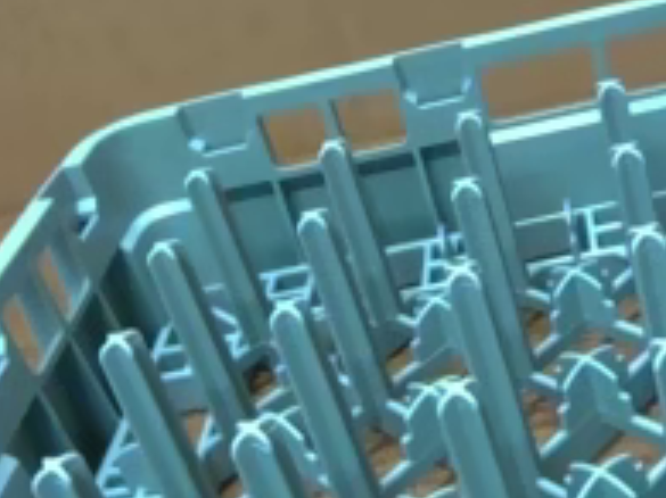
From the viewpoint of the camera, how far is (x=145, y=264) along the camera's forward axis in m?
0.47

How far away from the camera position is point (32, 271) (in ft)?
1.33

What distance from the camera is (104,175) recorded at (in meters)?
0.46

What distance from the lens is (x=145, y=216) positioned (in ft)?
1.55

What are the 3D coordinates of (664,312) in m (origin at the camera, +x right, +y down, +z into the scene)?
(0.117, 0.022, 0.383)

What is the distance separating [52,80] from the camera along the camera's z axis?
2.186 ft

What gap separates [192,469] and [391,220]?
0.472ft

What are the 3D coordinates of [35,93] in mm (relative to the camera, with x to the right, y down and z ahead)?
(-170, -92, 673)

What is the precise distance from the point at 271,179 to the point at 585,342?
0.477ft

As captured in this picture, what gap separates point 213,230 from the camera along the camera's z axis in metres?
0.47

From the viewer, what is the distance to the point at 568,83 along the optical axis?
0.48 m

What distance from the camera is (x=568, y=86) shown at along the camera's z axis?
47.9 cm

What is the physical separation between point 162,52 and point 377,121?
0.711 ft

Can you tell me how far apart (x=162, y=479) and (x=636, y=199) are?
0.19 meters

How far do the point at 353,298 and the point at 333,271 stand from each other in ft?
0.04

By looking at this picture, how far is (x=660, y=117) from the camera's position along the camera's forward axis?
1.442 ft

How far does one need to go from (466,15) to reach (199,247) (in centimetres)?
21.6

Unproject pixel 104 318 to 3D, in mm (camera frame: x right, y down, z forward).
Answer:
(-84, 25, 440)
